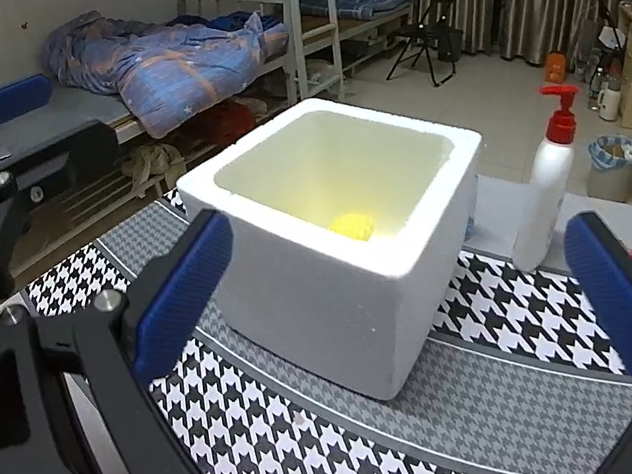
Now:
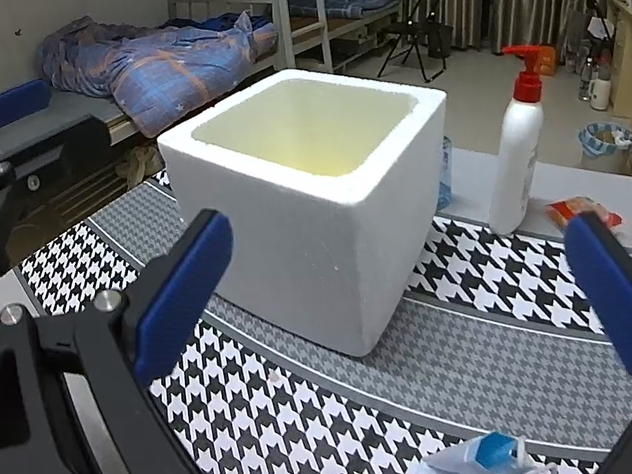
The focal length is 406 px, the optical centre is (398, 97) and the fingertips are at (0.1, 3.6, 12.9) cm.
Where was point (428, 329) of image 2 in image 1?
[453, 371]
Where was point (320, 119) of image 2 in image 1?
[348, 158]
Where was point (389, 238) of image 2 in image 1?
[423, 293]
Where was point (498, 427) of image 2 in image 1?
[520, 468]
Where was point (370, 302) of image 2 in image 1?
[401, 353]
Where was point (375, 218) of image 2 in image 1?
[415, 281]
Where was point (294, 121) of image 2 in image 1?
[321, 158]
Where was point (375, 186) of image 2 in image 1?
[420, 254]
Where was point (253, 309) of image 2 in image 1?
[275, 349]
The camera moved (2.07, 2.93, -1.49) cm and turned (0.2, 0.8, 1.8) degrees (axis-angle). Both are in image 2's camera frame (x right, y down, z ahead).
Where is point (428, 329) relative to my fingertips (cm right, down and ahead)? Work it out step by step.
Match in image 1: (453, 371)
Lens distortion: too large to triangulate
Depth: about 25.0 cm
Right of the camera: about 2.1 cm
Down from the camera: about 16.2 cm
From the fingertips = (right, down, depth) - fingertips = (2.1, 16.2, 25.0) - (0.1, 3.6, 12.9) = (2.0, 12.6, 12.1) cm
Between the fingers? no
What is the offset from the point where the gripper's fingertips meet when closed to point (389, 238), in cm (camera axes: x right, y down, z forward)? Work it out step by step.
Match in image 1: (423, 293)
Lens distortion: too large to triangulate
Depth: about 22.9 cm
Right of the camera: about -0.5 cm
Down from the camera: about 8.3 cm
From the fingertips = (right, down, depth) - fingertips = (-0.5, 8.3, 22.9) - (0.1, 3.6, 12.9) = (-0.6, 4.7, 10.0) cm
Between the fingers? no
